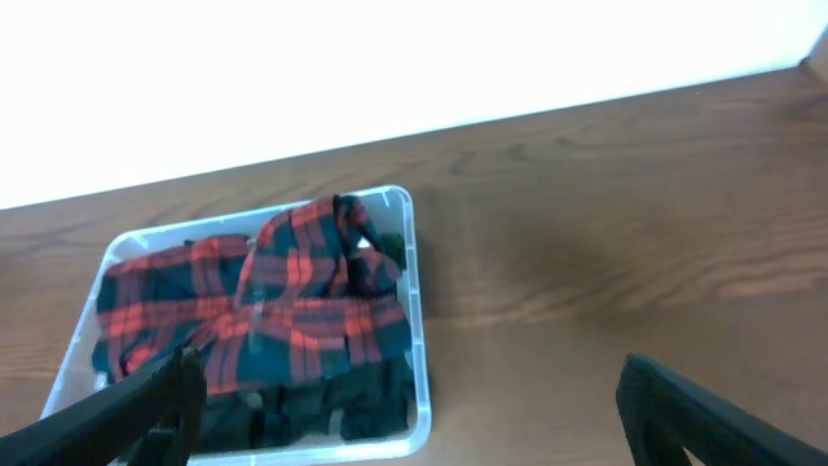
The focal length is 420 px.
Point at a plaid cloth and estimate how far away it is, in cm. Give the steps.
Pixel: (282, 304)
Edges: (92, 359), (396, 266)
Apparent size = √((396 − 92)² + (359 − 266)²) = 318 px
Actual size ≈ 30.3 cm
Distance from the camera = focal length × actual size ÷ apparent size = 420 × 30.3 ÷ 318 = 40.0 cm
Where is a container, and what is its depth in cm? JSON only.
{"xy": [386, 199], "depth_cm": 49.1}
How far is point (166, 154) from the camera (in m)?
0.72
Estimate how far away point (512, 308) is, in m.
0.52
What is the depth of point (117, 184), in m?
0.78
